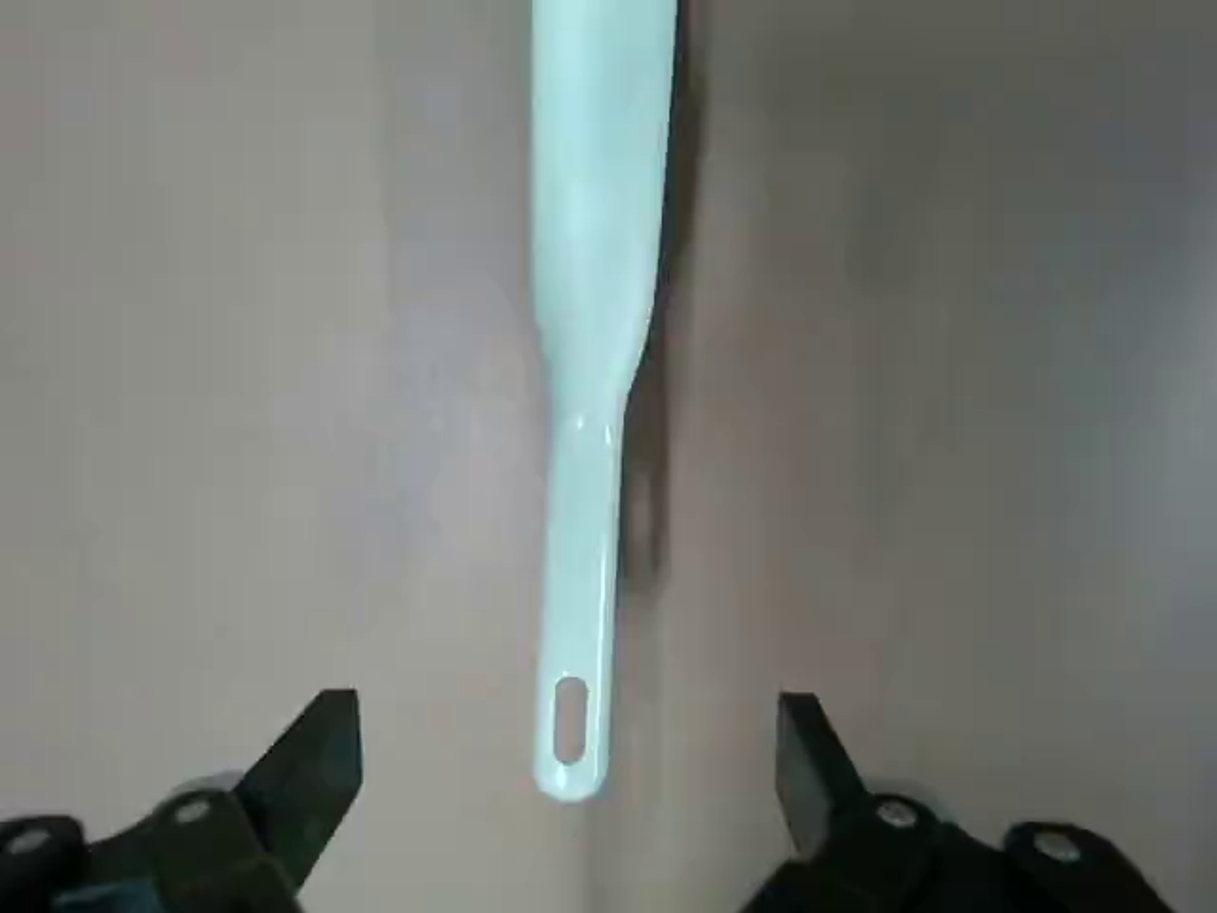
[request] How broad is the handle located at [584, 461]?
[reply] 2.2 cm
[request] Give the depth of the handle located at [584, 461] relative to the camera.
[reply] 22.5 cm
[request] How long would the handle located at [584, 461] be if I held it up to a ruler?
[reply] 12.6 cm
